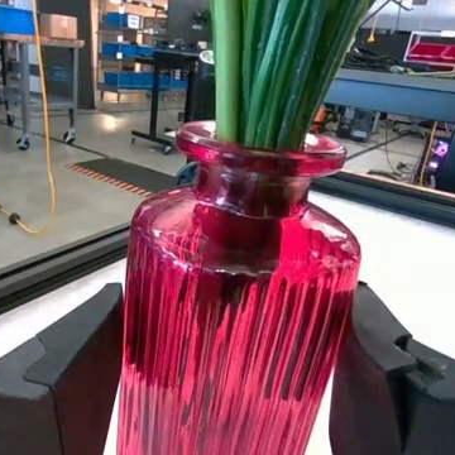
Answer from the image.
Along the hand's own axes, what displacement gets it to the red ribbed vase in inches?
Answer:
Right by 0.2 inches, up by 0.8 inches, back by 0.9 inches
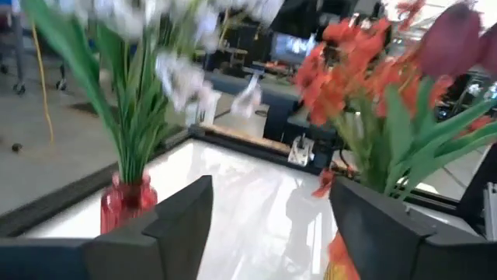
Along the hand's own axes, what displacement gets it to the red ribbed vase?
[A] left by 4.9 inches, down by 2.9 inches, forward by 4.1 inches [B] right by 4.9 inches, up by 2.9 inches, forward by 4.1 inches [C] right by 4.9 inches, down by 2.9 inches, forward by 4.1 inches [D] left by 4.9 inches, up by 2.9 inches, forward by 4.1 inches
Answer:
[A]
